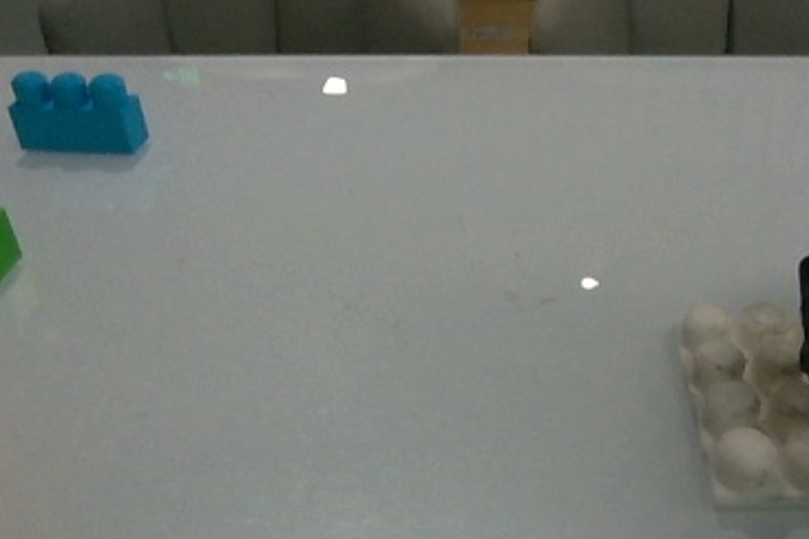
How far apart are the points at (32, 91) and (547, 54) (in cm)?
50.3
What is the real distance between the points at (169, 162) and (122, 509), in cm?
34.0
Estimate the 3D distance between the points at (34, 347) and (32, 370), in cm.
3.4
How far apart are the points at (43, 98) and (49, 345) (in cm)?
24.3
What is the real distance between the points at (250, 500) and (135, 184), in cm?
34.2
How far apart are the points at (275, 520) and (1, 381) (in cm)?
20.4
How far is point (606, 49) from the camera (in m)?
0.918
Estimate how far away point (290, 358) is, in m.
0.499
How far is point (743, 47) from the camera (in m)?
1.043
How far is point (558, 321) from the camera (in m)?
0.486
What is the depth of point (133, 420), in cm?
45.7
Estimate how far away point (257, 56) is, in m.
1.107
